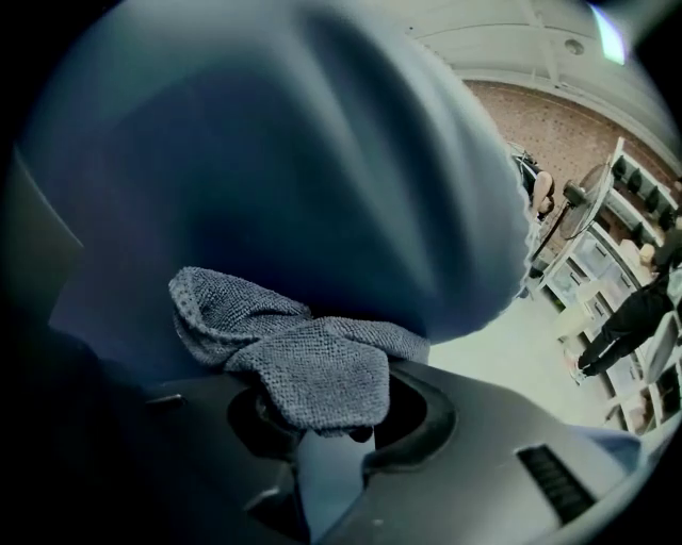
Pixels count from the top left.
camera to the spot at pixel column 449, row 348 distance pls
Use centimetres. approximately 74.4 centimetres
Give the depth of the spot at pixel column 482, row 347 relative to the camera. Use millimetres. approximately 749 millimetres
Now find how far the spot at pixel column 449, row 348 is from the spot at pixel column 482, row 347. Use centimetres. approximately 26.3 centimetres
